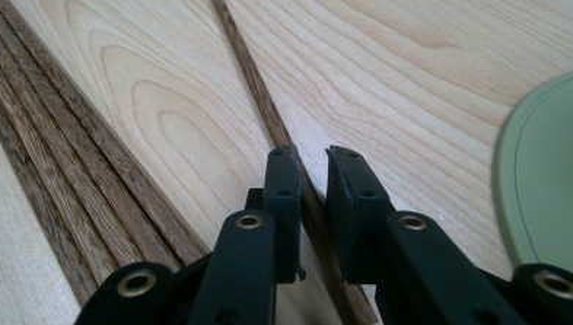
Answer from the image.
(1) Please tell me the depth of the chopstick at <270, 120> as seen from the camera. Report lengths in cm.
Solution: Looks like 12.9 cm.
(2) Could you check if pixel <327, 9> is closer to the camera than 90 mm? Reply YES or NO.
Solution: NO
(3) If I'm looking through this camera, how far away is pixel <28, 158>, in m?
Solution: The depth is 0.117 m.
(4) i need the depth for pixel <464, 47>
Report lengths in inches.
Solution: 6.0 in.
